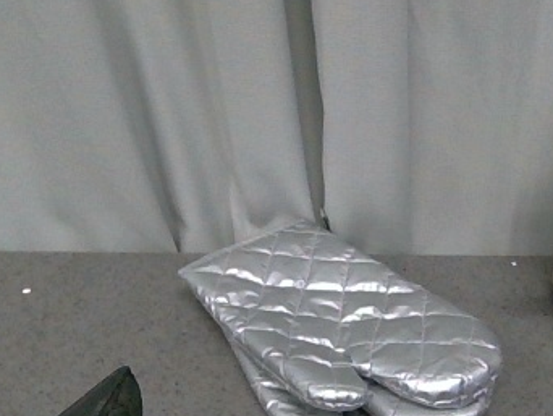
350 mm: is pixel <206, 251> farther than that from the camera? yes
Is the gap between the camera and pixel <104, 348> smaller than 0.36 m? no
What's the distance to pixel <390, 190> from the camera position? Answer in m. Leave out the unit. 0.622
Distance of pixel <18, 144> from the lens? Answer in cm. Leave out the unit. 64.1
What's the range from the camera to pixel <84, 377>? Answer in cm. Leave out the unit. 51.9
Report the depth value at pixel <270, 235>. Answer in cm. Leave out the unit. 63.4
